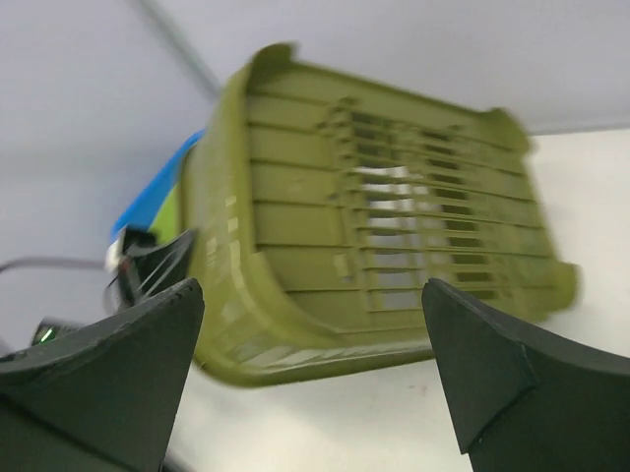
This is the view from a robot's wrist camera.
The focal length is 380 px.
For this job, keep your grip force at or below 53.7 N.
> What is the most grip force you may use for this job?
53.7 N
> Does pixel <426, 288> fall at a range of less than 30 cm from the camera? True or false?
true
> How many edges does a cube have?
Twelve
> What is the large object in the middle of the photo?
A green plastic basket
> How far away from the viewer does the basket @ <324, 197> sit? (in cm)
about 29 cm
> What's the z-distance of pixel <313, 105> from the camera? (in cm)
about 32 cm
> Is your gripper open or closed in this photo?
Your gripper is open.
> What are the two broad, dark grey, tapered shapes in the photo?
The gripper's fingers
> what's the real distance pixel <506, 318> to the basket @ <324, 197>
(in cm)
about 20 cm
